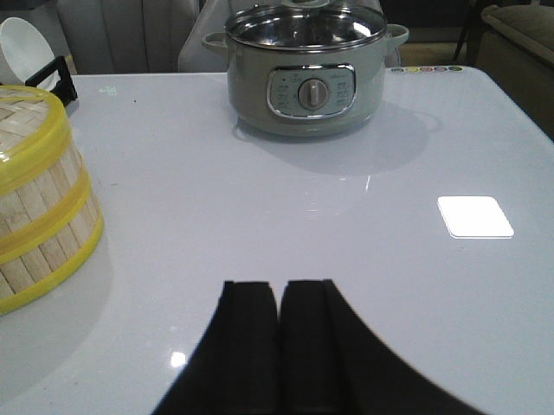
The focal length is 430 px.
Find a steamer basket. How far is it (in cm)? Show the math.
Position in the image: (50, 215)
Endpoints: (51, 94), (51, 289)
Span in the image = 289 - 94 = 195 px
Actual span ~ 19.9 cm
Distance = focal length * actual span / span in the image = 430 * 19.9 / 195 = 43.9 cm
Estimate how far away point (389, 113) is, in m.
0.701
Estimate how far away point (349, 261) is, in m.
0.434
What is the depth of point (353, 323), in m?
0.093
